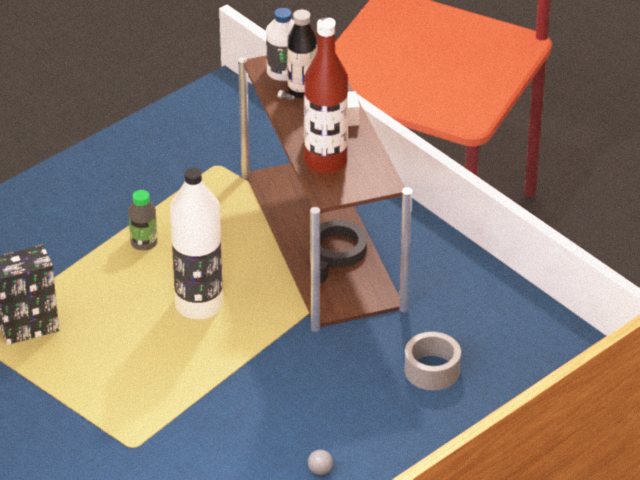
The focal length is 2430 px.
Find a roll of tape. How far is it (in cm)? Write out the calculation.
Pixel: (432, 373)
Edges: (405, 361), (460, 361)
Span in the image = 460 - 405 = 55 px
Actual span ≈ 9.7 cm
Depth = focal length × actual span / span in the image = 2430 × 9.7 / 55 = 428.6 cm
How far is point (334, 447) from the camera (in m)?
4.194
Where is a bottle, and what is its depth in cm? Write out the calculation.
Pixel: (196, 249)
Edges: (172, 244), (220, 242)
Span in the image = √((220 - 172)² + (244 - 242)²) = 48 px
Actual span ≈ 8.5 cm
Depth = focal length × actual span / span in the image = 2430 × 8.5 / 48 = 430.3 cm
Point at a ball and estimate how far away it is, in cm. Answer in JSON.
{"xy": [320, 462], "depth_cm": 411.7}
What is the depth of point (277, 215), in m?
4.634
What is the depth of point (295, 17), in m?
4.360
